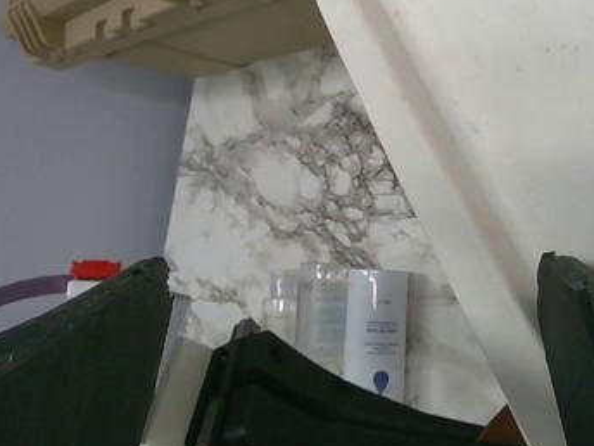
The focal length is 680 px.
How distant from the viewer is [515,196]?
0.512 feet

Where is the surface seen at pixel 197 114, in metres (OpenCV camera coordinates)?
(-0.113, -0.125, 0.795)

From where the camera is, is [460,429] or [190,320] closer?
[460,429]

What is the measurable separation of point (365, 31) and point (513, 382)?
0.105m

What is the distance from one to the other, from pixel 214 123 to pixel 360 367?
37.5cm

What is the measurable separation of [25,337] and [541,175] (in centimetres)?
10.9

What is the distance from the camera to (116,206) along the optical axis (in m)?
0.841

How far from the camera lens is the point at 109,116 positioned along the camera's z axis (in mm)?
817

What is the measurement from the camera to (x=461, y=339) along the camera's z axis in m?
0.464

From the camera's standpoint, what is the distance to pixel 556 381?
133 mm

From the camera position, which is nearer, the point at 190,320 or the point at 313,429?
the point at 313,429

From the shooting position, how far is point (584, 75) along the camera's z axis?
143 mm

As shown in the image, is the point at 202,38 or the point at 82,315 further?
the point at 202,38

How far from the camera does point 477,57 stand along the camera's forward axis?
0.169 meters

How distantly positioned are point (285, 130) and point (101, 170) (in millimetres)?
276

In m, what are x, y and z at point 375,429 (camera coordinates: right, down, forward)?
(0.033, 0.085, 0.283)

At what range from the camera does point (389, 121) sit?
0.593 ft

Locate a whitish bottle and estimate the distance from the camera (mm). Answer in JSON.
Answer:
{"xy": [377, 329], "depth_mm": 479}
